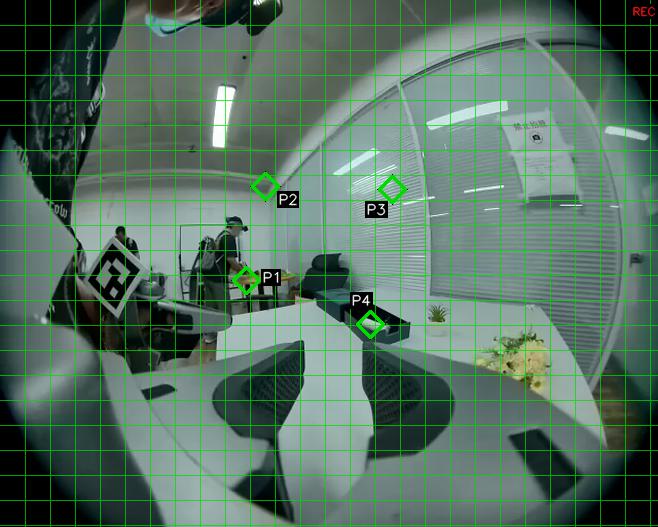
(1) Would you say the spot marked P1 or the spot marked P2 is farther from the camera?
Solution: spot marked P2
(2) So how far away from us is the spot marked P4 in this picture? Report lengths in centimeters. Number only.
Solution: 45
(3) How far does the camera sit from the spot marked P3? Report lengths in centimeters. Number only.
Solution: 102
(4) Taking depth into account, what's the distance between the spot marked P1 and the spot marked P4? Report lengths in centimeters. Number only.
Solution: 175
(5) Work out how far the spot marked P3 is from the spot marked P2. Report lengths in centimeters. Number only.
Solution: 356
